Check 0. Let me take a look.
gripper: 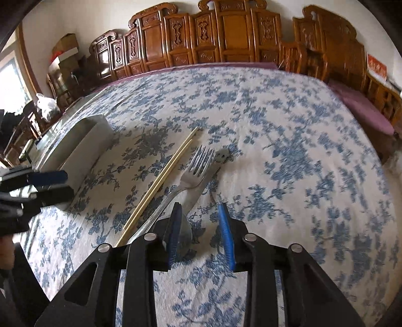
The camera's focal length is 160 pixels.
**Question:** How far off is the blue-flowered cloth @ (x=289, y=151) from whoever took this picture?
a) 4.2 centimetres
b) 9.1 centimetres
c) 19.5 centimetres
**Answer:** c

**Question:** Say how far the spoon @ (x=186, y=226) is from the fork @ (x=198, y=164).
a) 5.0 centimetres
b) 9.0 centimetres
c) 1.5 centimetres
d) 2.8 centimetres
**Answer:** b

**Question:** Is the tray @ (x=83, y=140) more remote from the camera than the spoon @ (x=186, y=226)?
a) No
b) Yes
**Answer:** b

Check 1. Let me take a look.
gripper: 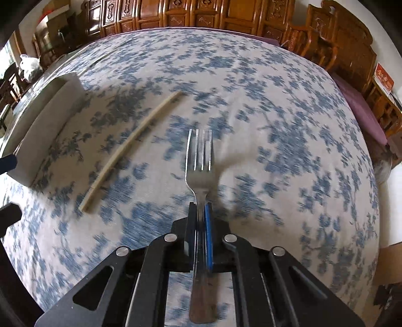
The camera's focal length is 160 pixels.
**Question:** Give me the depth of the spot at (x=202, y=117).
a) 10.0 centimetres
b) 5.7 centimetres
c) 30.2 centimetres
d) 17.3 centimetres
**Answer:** d

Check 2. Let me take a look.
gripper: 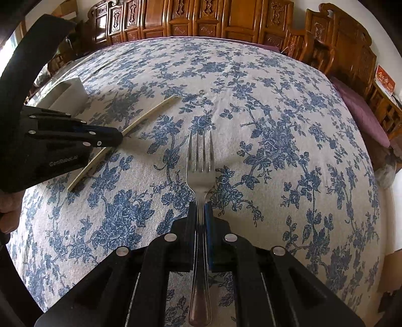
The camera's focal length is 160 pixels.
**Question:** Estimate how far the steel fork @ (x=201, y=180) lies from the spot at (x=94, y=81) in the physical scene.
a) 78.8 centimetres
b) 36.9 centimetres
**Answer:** b

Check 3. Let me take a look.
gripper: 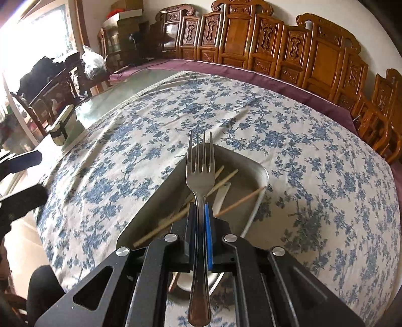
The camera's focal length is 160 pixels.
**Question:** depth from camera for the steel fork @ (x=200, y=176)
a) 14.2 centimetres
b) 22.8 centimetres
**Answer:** a

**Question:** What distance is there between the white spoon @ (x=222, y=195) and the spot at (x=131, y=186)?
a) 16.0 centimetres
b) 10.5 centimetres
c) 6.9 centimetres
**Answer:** a

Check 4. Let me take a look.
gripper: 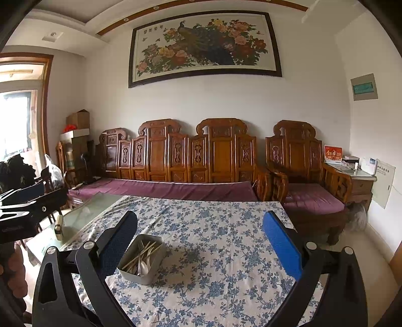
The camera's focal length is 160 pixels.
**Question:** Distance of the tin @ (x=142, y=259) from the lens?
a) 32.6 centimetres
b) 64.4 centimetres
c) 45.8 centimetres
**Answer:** c

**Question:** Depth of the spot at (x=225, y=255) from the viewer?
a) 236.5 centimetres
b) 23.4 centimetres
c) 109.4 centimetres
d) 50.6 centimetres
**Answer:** d

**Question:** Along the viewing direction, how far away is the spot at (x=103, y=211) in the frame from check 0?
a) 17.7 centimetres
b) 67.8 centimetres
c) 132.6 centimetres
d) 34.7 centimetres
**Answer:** a

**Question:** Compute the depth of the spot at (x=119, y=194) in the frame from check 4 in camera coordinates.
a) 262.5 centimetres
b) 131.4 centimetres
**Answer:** b

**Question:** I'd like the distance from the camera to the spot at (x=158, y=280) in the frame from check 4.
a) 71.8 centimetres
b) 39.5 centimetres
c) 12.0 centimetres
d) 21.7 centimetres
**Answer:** b

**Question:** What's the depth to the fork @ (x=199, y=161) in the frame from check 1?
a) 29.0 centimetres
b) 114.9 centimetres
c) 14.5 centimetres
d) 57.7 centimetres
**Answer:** c

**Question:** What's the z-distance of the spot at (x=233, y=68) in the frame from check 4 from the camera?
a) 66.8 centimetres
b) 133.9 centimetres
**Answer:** b

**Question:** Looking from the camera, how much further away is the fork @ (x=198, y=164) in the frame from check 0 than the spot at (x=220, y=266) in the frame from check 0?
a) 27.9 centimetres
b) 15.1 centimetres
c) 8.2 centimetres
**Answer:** c

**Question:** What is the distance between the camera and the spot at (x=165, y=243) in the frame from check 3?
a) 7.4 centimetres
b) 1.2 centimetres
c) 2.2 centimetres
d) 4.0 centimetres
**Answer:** a

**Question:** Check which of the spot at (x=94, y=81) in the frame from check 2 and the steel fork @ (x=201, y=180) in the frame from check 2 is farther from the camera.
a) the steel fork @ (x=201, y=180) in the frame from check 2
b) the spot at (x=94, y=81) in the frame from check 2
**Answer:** b

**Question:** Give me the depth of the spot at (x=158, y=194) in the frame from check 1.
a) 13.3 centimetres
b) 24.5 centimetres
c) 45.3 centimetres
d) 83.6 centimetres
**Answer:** a

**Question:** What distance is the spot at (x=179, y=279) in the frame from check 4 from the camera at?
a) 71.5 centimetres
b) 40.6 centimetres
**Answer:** b

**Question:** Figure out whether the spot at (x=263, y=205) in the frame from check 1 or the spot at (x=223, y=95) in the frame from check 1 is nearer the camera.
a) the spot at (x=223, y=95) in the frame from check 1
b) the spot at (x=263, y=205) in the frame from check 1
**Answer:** b

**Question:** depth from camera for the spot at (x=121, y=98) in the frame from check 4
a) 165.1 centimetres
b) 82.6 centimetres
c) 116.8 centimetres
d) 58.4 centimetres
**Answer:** a

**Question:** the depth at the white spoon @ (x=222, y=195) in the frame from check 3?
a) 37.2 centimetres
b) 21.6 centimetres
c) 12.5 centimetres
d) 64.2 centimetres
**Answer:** b

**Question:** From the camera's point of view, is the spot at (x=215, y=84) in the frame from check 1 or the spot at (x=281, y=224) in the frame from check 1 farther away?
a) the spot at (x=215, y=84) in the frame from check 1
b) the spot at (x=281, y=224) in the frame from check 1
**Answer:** a

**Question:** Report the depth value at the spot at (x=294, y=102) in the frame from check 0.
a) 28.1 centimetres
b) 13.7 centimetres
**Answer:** a

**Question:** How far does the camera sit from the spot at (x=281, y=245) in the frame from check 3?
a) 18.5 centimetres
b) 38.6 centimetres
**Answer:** a

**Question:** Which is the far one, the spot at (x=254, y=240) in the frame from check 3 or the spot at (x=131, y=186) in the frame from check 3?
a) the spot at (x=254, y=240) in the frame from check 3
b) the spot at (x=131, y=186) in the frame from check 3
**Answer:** b

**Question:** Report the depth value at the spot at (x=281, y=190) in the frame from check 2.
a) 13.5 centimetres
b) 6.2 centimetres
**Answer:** a

